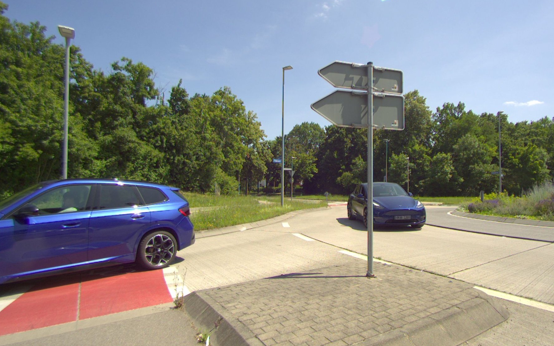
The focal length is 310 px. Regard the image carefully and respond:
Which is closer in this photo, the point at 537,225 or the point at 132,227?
the point at 132,227

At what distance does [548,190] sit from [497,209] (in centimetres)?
447

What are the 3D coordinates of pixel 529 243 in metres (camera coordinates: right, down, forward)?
(5.99, 1.62, 7.04)

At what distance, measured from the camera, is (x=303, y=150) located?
71.6 metres

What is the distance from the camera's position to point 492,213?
469 inches

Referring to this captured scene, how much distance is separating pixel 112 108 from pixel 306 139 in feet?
186

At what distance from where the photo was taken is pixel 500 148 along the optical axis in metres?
53.8

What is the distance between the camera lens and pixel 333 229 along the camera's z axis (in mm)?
9764

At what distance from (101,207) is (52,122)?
44.1ft

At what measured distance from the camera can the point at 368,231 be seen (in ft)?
30.6

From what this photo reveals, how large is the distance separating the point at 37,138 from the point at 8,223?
46.8ft

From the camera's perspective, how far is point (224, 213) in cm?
1295

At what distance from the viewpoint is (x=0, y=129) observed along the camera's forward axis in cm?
1384

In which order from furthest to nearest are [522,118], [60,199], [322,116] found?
[522,118], [60,199], [322,116]

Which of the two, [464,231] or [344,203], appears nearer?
[464,231]

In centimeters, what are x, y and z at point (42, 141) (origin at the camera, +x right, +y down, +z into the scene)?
(-1153, -148, 1549)

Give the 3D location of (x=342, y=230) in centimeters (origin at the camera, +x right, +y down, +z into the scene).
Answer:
(213, 178, 976)

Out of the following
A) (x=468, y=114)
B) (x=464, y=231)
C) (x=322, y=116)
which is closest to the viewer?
(x=322, y=116)

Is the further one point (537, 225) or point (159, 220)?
point (537, 225)

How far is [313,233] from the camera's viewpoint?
9354 mm

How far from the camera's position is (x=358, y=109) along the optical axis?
14.5 feet

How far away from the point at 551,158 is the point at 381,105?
72.7 m

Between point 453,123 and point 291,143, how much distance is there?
32.2m
